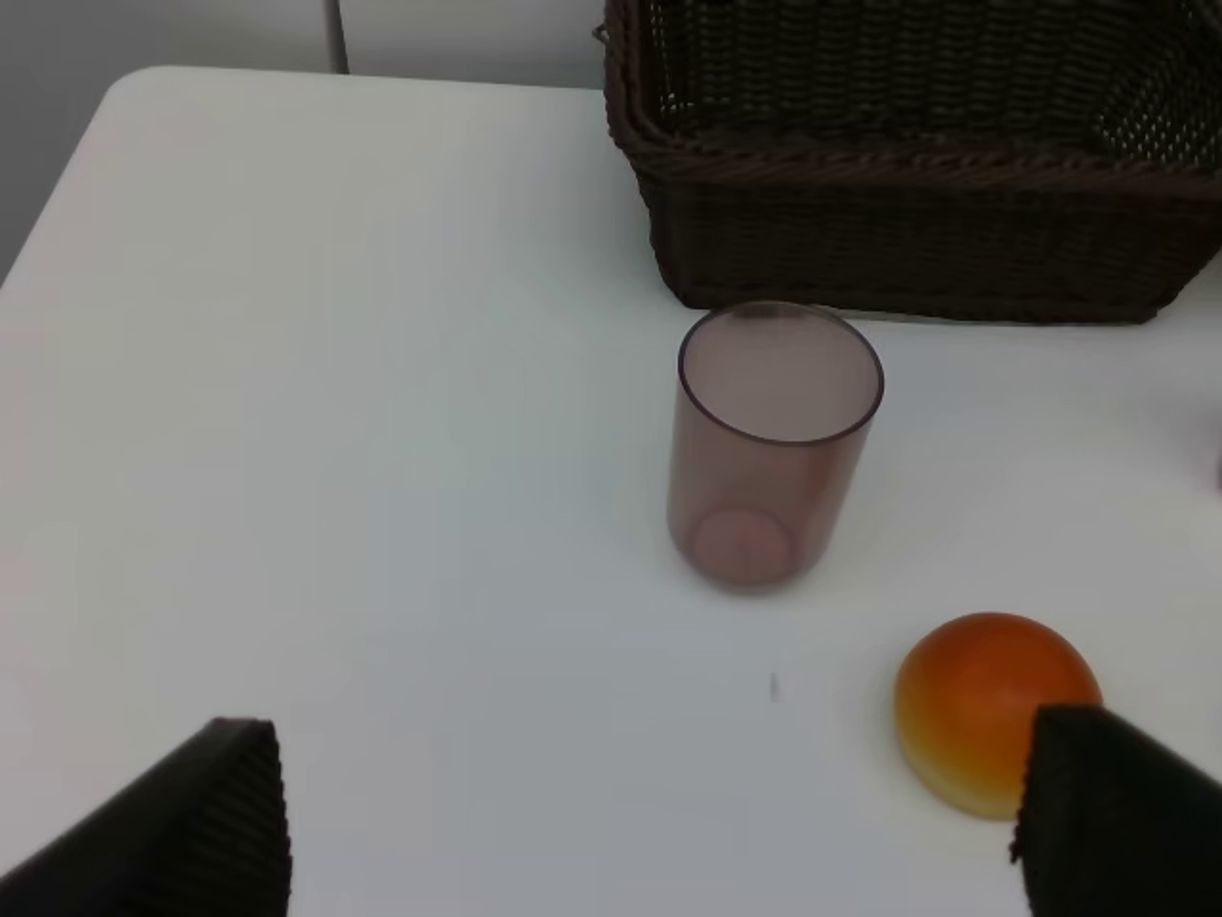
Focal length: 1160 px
- Give me the width of the purple cup, please. Measure in inches.
- 2.6 in.
- Report the longest visible dimension of the purple cup. Measure in inches.
- 4.3 in.
- What is the distance between the red-orange fruit seen at [993, 709] and the purple cup seen at [768, 446], measured point to point? Measure in inches.
- 4.5 in.
